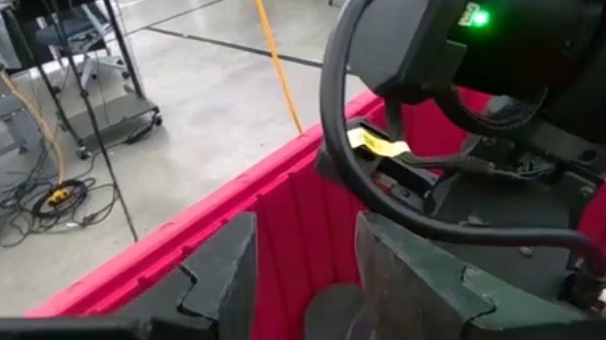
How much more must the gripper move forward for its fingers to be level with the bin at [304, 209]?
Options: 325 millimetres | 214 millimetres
214 millimetres
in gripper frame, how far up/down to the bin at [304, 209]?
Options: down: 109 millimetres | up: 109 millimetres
down: 109 millimetres
